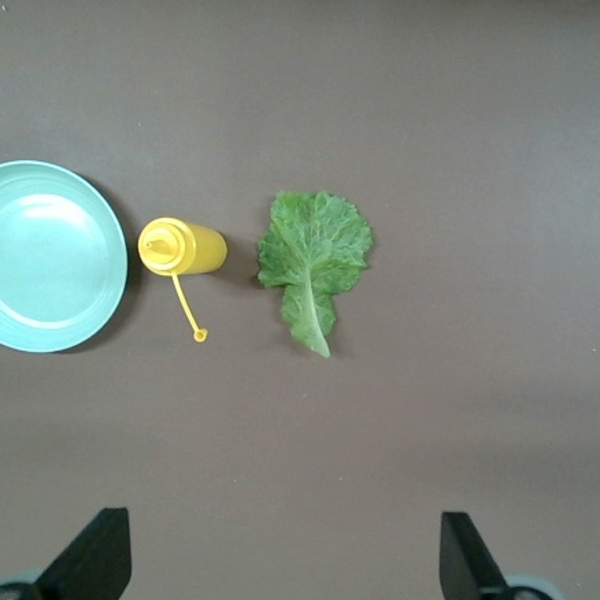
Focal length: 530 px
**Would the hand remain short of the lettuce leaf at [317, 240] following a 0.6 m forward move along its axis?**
No

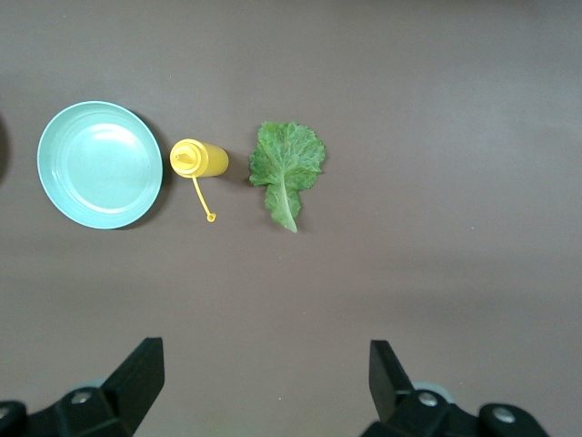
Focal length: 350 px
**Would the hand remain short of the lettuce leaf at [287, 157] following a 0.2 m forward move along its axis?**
Yes

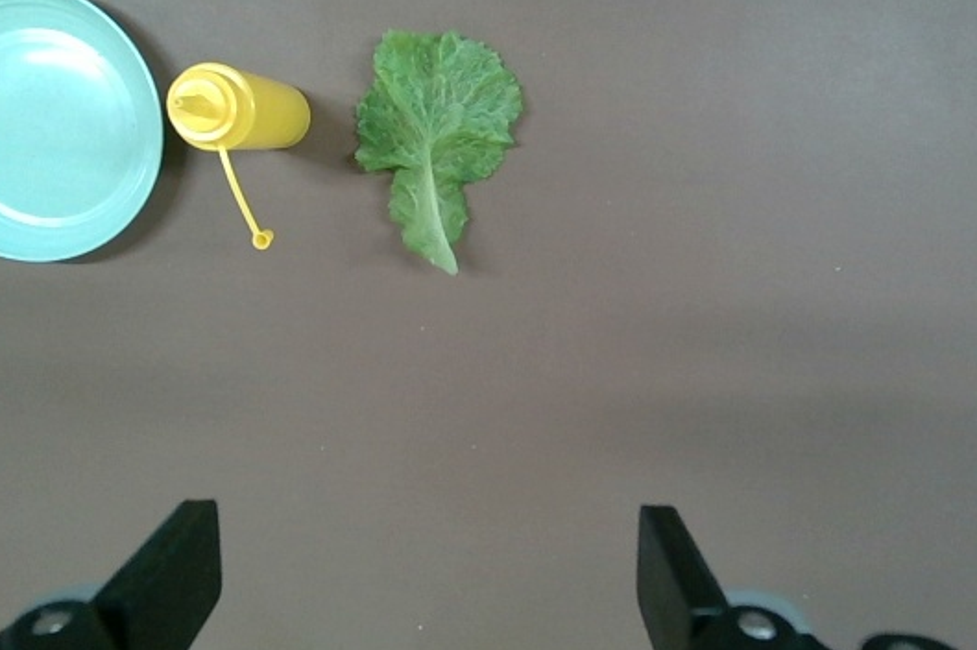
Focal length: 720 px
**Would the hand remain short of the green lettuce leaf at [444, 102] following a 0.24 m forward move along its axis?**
Yes

